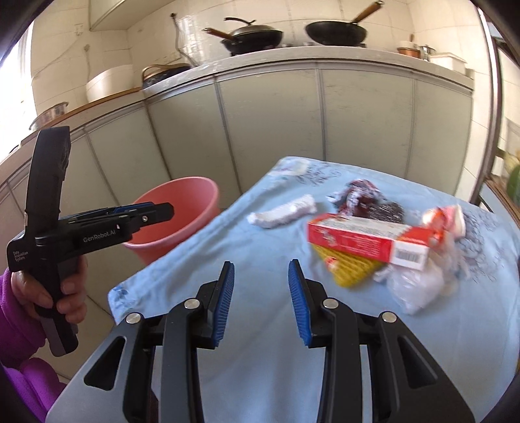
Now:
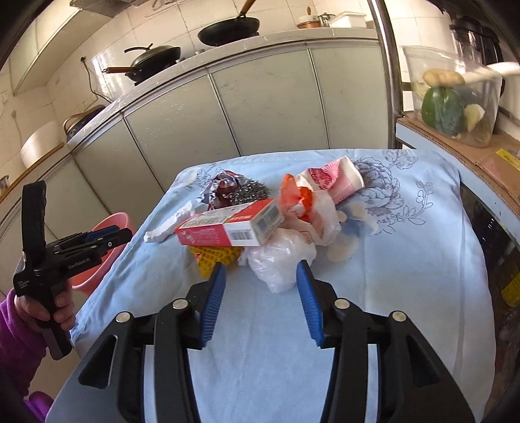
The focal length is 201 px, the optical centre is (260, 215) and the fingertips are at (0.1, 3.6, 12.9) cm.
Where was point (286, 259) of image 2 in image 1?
[433, 287]
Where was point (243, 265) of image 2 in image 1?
[378, 281]
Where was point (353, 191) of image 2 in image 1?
[456, 237]
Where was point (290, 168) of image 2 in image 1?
[407, 196]
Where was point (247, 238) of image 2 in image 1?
[412, 261]
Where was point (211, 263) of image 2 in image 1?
[351, 271]
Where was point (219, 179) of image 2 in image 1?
[358, 186]
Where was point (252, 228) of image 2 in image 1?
[424, 254]
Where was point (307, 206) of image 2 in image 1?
[439, 242]
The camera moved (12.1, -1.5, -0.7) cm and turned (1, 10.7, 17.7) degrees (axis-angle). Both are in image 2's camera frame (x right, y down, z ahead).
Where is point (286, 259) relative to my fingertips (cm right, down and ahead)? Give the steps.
In image 1: (433, 287)
Lens distortion: too large to triangulate
Estimated depth: about 15.4 cm
Right of the camera = (x - centre x) * depth / focal length = (286 - 260) * 15.4 / 201 = 2.0 cm
Down from the camera = (y - centre y) * depth / focal length = (259 - 215) * 15.4 / 201 = 3.4 cm
From the fingertips = (right, down, depth) - fingertips = (2.0, 3.4, 15.4) - (0.1, 3.6, 12.9) = (1.9, -0.2, 2.5) cm
Is that point where the fingertips would close? no
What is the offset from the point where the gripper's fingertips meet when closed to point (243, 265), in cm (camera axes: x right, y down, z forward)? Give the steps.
In image 1: (378, 281)
Lens distortion: too large to triangulate
Estimated depth: about 20.3 cm
Right of the camera: about -1.8 cm
Down from the camera: about 5.2 cm
From the fingertips = (right, down, depth) - fingertips = (-1.8, 5.2, 20.3) - (0.1, 3.6, 12.9) = (-1.9, 1.6, 7.4) cm
Is that point where the fingertips would close? no
